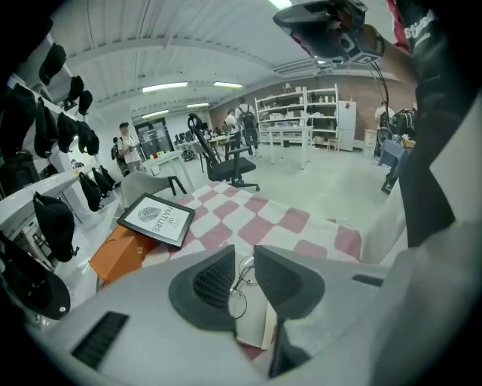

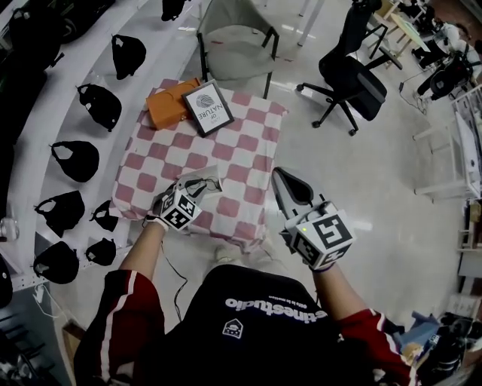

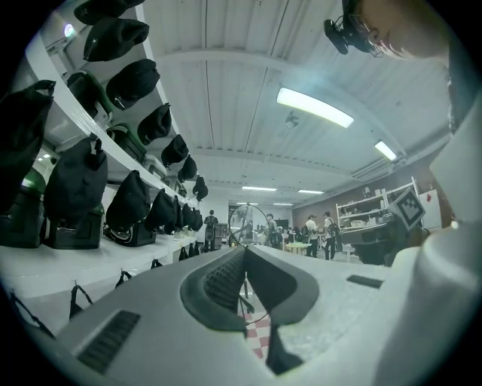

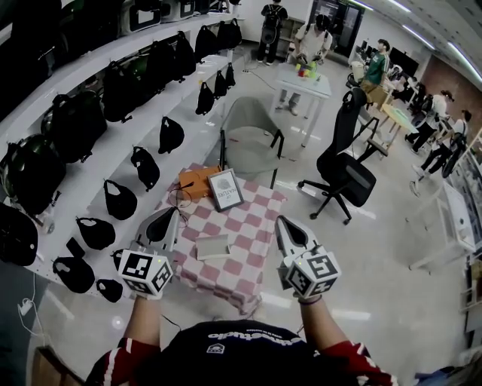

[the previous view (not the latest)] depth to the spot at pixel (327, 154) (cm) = 238
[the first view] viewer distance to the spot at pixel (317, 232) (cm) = 24
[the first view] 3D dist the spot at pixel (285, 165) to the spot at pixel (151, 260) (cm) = 254
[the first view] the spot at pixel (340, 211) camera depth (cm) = 105
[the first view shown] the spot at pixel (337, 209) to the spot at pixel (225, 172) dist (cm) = 138
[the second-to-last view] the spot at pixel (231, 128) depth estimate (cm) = 190
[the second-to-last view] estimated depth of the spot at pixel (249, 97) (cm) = 133
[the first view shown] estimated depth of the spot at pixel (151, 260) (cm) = 23
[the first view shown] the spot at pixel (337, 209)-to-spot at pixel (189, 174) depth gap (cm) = 187
